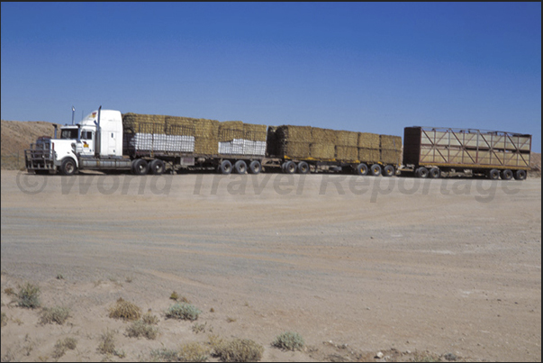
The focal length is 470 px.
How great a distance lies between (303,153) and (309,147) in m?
0.72

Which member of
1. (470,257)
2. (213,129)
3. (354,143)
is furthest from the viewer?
(354,143)

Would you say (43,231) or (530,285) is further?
(43,231)

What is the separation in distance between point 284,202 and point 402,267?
26.7 feet

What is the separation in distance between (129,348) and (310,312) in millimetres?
3005

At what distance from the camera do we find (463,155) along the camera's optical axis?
35.6 meters

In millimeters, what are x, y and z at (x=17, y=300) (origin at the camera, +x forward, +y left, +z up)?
(8172, 4437, -2077)

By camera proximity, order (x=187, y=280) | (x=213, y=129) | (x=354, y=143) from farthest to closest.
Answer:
(x=354, y=143) → (x=213, y=129) → (x=187, y=280)

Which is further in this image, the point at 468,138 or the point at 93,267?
the point at 468,138

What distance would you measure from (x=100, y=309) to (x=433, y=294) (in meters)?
6.12

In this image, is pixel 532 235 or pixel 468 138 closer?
pixel 532 235

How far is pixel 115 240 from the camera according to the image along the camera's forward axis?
1198cm

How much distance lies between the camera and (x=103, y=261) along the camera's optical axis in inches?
405

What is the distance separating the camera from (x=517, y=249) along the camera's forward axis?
12047 millimetres

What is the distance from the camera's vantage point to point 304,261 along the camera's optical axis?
10945 mm

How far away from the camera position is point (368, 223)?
15.1 m

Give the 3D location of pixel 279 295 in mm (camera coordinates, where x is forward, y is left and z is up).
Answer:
(8758, -152, -2142)

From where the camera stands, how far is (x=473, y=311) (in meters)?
8.21

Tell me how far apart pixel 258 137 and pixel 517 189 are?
15.5 meters

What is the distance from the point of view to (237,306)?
8.26 meters

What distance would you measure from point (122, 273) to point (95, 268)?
2.14 feet

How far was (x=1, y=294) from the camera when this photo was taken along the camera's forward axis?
8.64 metres

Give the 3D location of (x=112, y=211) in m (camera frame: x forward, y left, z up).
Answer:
(15.65, 5.33, -0.99)
